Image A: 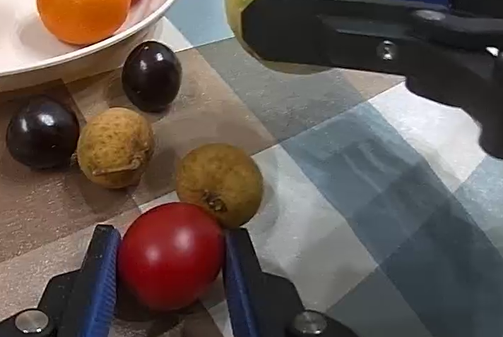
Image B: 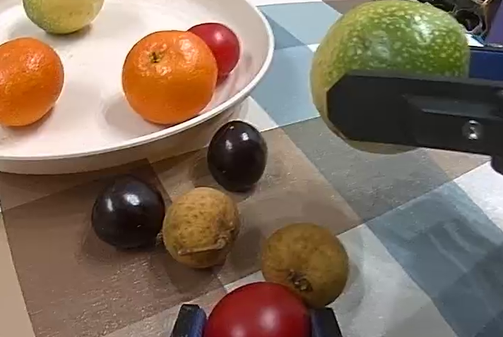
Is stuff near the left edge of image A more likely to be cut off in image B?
no

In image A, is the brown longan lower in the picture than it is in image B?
no

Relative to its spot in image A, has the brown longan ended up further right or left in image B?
right

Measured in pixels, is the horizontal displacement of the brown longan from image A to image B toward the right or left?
right

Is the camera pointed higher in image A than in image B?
no

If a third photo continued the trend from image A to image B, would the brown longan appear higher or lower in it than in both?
lower

